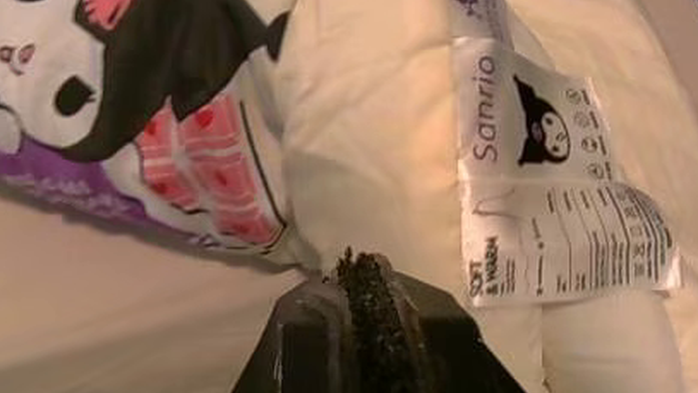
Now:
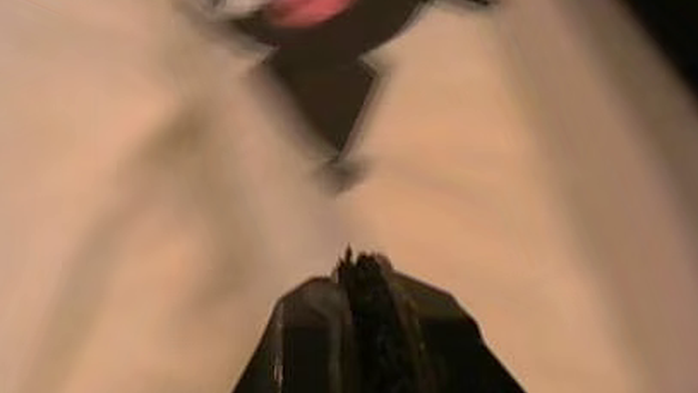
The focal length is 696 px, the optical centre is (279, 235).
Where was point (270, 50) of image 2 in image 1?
out of view
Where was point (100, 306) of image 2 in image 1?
out of view
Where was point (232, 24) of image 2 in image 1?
out of view
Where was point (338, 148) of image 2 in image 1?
out of view
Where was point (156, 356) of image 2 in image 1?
out of view
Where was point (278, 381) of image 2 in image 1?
on the gripper
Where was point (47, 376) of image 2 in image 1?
out of view
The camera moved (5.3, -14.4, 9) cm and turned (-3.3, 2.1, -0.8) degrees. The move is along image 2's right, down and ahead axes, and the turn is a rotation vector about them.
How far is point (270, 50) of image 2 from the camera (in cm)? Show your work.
In image 1: out of view, so can't triangulate
Estimated depth ~ 31.9 cm
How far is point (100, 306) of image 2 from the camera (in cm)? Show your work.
In image 1: out of view, so can't triangulate
Estimated depth ~ 15.4 cm
